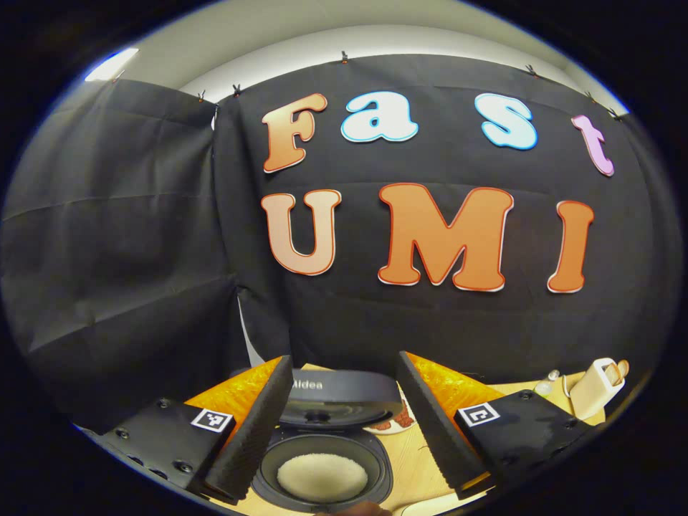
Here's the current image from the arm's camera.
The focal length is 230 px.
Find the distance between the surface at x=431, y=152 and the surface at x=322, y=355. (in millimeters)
about 864 mm
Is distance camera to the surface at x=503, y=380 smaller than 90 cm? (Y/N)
Y
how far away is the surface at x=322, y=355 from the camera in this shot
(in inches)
about 32.1 in
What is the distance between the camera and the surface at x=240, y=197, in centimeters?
about 82.3 cm
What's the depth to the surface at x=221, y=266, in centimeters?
about 89.2 cm
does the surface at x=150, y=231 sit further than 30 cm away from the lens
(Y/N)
Y
